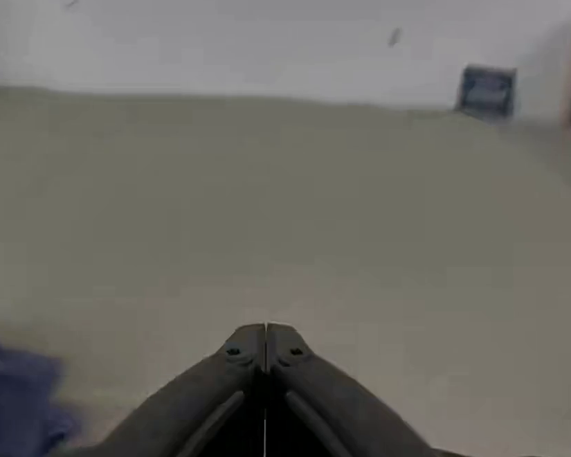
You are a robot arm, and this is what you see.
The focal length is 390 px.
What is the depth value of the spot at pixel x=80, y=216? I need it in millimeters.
Its depth is about 489 mm.
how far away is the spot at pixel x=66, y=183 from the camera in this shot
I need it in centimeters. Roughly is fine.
About 57 cm.
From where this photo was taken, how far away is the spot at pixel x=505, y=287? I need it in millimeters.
422 mm, roughly.
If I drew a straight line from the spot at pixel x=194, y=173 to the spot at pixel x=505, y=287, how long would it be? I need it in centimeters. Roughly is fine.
49 cm or so.
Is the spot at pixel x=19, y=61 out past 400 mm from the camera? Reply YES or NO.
YES.
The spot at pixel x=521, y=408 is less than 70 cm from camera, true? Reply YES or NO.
YES.
